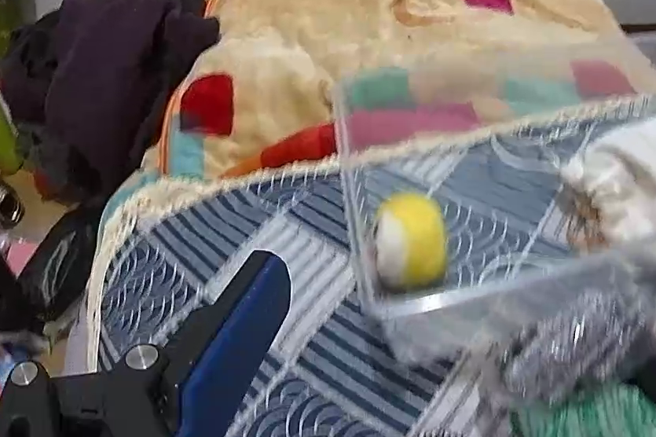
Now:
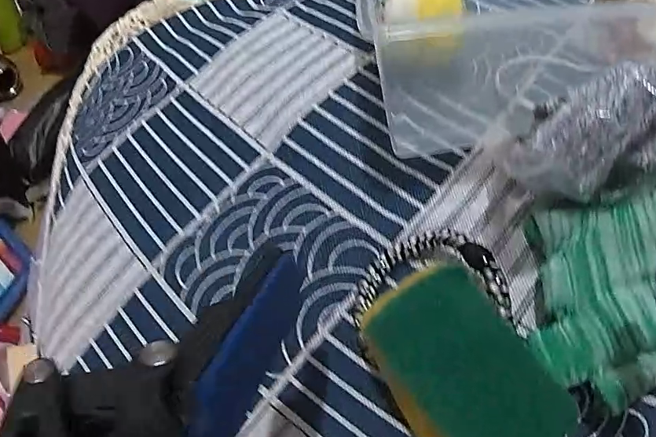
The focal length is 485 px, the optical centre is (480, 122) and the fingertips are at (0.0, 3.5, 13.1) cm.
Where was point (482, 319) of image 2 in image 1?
out of view
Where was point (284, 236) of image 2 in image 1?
[316, 434]
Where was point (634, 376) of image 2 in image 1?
out of view
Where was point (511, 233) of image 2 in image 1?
[499, 422]
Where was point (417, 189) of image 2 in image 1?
[420, 395]
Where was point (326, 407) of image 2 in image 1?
out of view
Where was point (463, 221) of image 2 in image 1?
[460, 416]
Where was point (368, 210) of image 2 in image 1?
[381, 414]
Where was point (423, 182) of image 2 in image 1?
[423, 389]
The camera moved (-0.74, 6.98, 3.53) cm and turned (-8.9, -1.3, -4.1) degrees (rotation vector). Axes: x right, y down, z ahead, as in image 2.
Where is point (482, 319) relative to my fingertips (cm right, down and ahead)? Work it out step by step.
In image 1: out of view, so can't triangulate
Depth by eye ≈ 12.1 cm
Right of the camera ≈ 0.1 cm
Down from the camera ≈ 5.3 cm
From the fingertips = (right, down, depth) - fingertips = (0.1, 5.3, 12.1) - (0.0, 3.5, 13.1) = (0.1, 1.8, -1.0) cm
Between the fingers? maybe
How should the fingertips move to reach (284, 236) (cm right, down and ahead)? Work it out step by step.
In image 1: (316, 434)
Lens distortion: too large to triangulate
Depth by eye ≈ 17.5 cm
Right of the camera ≈ -7.7 cm
Down from the camera ≈ 4.5 cm
From the fingertips = (right, down, depth) - fingertips = (-7.7, 4.5, 17.5) - (0.0, 3.5, 13.1) = (-7.7, 1.0, 4.4) cm
Between the fingers? no
